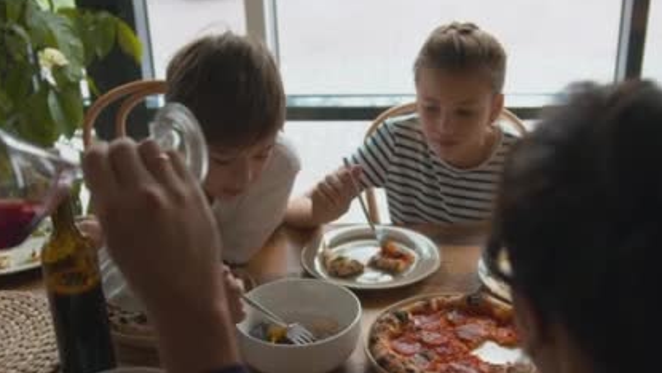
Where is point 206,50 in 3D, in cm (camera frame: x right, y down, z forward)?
(-23, -25, 147)

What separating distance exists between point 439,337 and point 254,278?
39 centimetres

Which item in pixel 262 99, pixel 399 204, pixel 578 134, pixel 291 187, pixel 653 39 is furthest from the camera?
pixel 653 39

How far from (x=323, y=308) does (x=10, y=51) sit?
1345 millimetres

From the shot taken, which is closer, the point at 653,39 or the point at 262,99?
the point at 262,99

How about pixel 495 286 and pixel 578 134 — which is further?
pixel 495 286

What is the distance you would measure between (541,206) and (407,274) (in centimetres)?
87

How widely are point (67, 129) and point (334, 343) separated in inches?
53.9

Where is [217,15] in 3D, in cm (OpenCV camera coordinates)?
(-40, -60, 283)

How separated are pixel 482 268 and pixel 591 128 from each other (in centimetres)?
84

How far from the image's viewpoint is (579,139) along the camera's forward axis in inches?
23.1

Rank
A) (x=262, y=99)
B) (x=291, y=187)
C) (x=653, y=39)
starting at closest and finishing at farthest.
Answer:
1. (x=262, y=99)
2. (x=291, y=187)
3. (x=653, y=39)

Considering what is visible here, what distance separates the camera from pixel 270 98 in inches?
57.2

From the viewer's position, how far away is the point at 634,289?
1.82ft

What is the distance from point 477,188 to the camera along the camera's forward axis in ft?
6.50

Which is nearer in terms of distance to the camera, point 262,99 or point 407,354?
point 407,354

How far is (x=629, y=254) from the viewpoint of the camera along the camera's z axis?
0.55 metres

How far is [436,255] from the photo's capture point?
59.0 inches

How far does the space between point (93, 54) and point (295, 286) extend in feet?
4.19

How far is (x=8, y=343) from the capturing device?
124cm

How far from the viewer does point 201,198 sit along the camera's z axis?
2.41 ft

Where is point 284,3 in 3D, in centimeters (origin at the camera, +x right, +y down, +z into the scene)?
(-16, -64, 283)

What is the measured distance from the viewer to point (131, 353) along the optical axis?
1205mm
